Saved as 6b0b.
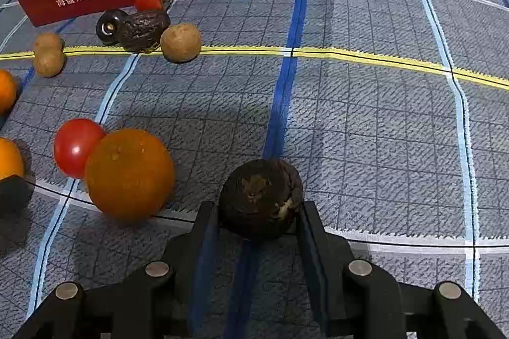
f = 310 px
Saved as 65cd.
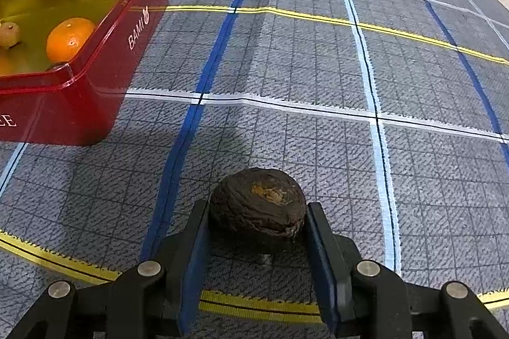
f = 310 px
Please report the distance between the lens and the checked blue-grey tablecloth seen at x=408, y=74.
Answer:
The checked blue-grey tablecloth seen at x=408, y=74 sits about 0.203 meters away.
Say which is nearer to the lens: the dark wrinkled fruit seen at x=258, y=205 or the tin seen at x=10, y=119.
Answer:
The dark wrinkled fruit is closer.
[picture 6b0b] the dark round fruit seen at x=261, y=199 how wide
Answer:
Somewhere near 0.030 meters.
